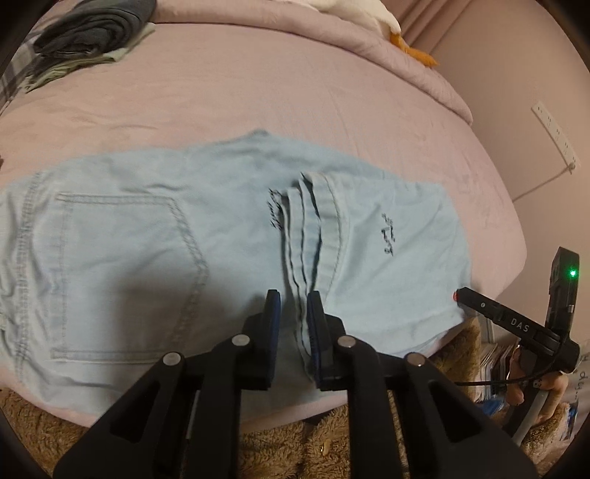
- farther target (the surface at (237, 259), the surface at (444, 307)): surface at (444, 307)
- the surface at (243, 60) camera range (inches): 10.2
- the surface at (155, 250) distance from viewpoint (inches): 4.6
- the surface at (396, 168) range from camera (inches): 10.2
- the surface at (355, 149) range from camera (inches): 9.6
- the surface at (184, 143) distance from lens (inches): 6.6
